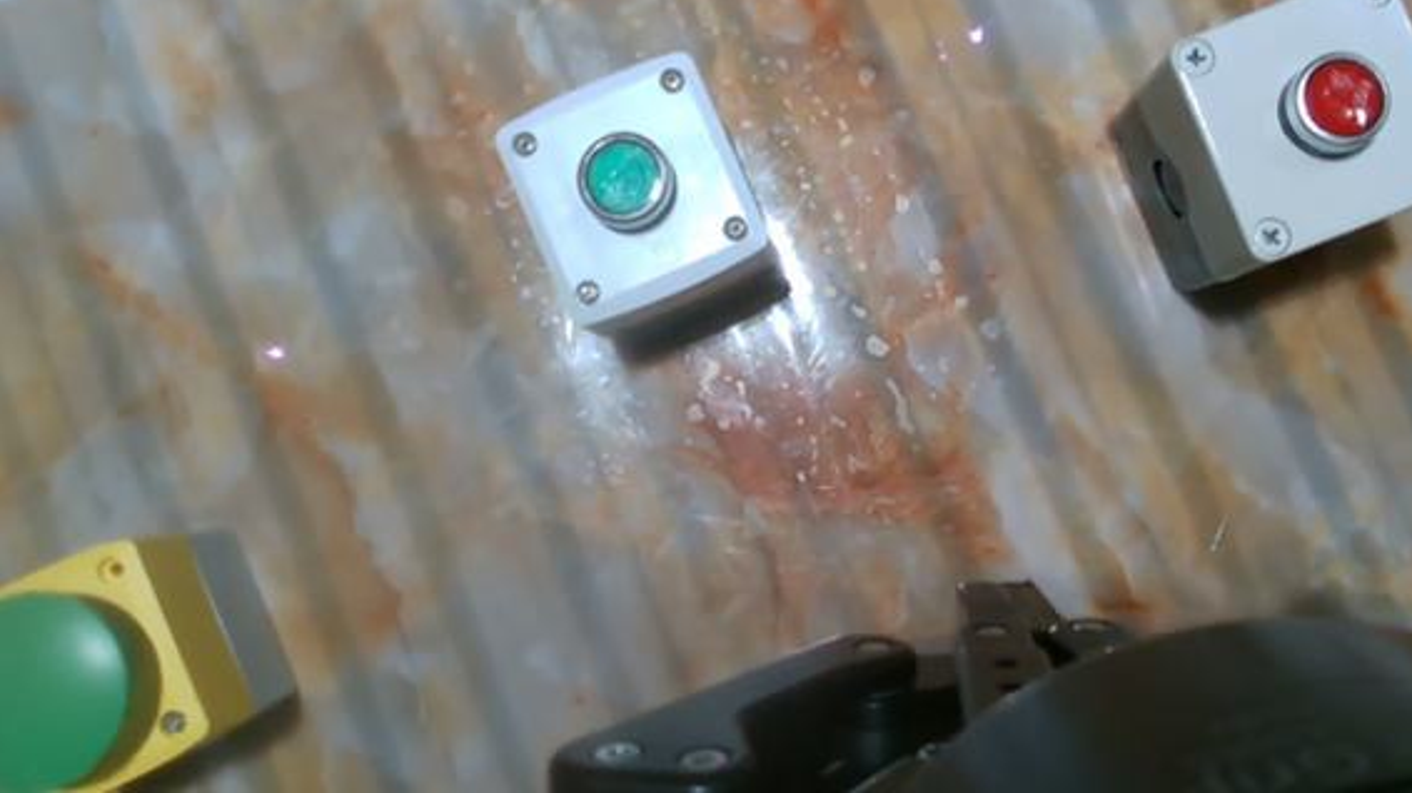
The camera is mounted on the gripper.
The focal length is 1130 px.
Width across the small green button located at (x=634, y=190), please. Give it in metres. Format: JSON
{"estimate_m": 0.030}
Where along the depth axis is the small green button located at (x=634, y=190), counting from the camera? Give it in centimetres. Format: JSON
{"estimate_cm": 35.2}
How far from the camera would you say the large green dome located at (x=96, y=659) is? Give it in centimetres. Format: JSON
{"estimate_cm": 34.1}
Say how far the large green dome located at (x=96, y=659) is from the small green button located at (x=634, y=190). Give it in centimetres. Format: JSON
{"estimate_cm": 21.5}
